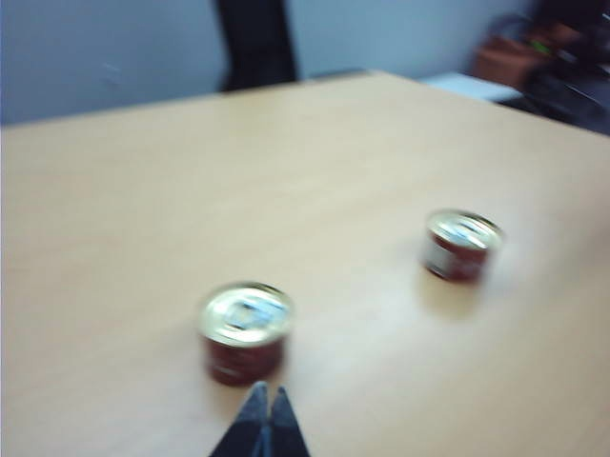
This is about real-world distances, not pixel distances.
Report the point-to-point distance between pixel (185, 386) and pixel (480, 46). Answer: ~3015 mm
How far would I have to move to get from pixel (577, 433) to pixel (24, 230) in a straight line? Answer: ~455 mm
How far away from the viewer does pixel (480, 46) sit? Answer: ~2754 mm
